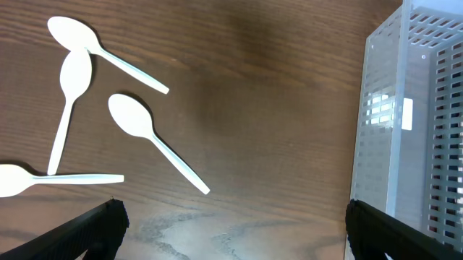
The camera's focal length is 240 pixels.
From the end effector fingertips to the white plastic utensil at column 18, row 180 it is 0.317 m.
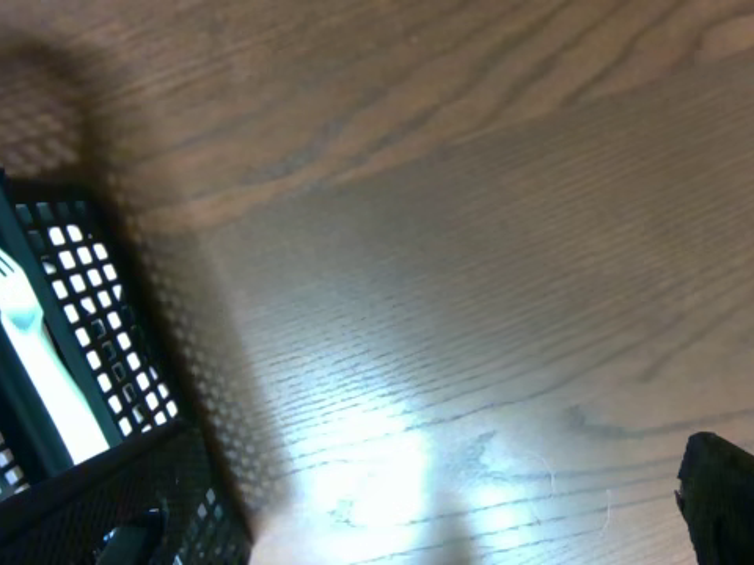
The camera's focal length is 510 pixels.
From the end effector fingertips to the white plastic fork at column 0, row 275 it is 0.312 m.
